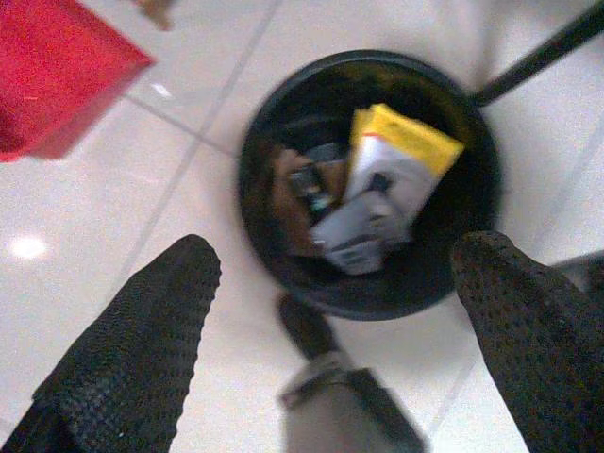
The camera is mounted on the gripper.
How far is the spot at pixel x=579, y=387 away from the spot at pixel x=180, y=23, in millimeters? My estimate is 663 mm.
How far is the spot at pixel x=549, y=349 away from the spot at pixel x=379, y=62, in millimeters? My estimate is 378 mm.
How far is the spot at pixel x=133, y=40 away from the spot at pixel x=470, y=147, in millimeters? My estimate is 510 mm.
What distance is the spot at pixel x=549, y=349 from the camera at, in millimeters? Around 66 mm.
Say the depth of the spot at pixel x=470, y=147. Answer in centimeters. Around 43.6 cm.
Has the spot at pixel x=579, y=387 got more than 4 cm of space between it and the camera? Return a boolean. true
